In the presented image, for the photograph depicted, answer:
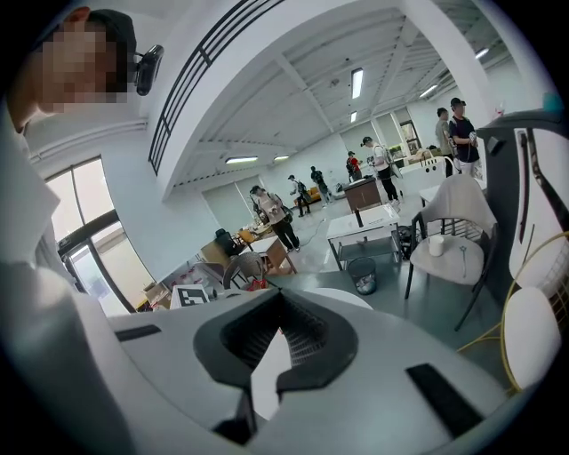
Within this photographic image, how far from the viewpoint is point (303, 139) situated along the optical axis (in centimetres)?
480.5

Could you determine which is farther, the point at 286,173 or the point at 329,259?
the point at 286,173

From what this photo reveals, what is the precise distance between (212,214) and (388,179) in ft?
16.219

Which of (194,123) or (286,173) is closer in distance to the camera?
(194,123)

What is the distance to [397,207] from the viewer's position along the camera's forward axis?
93.15 inches

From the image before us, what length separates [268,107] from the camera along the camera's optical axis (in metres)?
2.078

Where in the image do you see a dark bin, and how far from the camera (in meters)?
(363, 275), 0.950 meters

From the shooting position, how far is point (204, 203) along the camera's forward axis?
3.902 meters

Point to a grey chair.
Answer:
[458, 205]

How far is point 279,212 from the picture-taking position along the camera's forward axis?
2.699 meters

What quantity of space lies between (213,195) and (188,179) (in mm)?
1024

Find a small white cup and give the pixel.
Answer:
[435, 245]

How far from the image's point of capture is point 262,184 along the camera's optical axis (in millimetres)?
5704

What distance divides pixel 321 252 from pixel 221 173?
4.275 metres

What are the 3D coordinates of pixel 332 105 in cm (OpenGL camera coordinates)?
(133.2, 314.9, -277.7)

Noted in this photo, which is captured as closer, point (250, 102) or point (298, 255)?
point (250, 102)

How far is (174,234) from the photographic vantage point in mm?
3019

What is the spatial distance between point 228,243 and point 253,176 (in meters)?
3.109

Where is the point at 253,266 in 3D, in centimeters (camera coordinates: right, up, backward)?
(-30.4, -44.8, -134.2)

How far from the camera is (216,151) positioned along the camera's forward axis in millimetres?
2471
